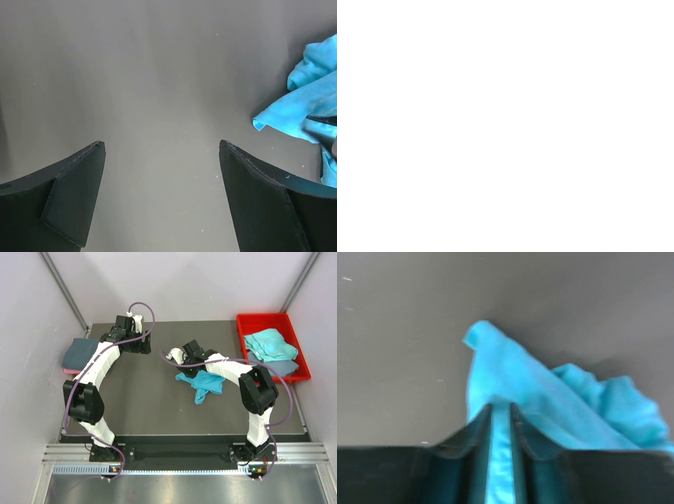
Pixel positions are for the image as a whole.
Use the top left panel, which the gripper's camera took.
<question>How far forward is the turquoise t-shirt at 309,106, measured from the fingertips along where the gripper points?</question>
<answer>0.118 meters</answer>
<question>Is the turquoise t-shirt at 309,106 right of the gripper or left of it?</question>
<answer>right</answer>
